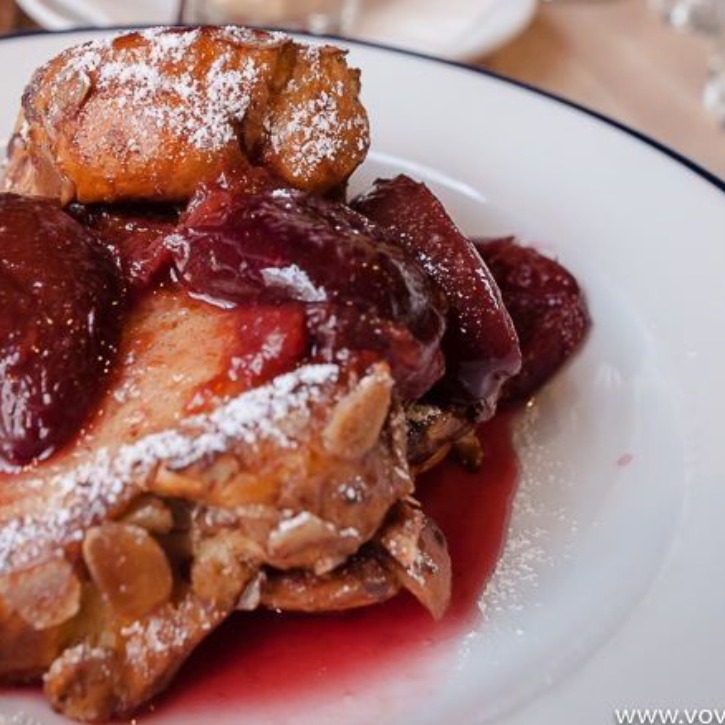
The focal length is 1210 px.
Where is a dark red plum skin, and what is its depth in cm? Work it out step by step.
Location: (316, 275)
Edge pixels: (184, 216), (439, 338)
Size in the image = sqrt((439 - 184)^2 + (338 - 216)^2) = 283 px
Real size ≈ 4.7 cm
Distance from the camera = focal length * real size / size in the image = 1210 * 4.7 / 283 = 20.1 cm
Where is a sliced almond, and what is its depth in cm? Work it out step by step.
Location: (128, 568)
Edge pixels: (96, 525), (158, 606)
Size in the image = sqrt((158 - 96)^2 + (606 - 525)^2) = 102 px
Real size ≈ 1.6 cm
Distance from the camera = focal length * real size / size in the image = 1210 * 1.6 / 102 = 19.0 cm
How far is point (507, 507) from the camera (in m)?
0.243
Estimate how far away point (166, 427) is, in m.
0.193
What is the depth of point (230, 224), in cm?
20.6
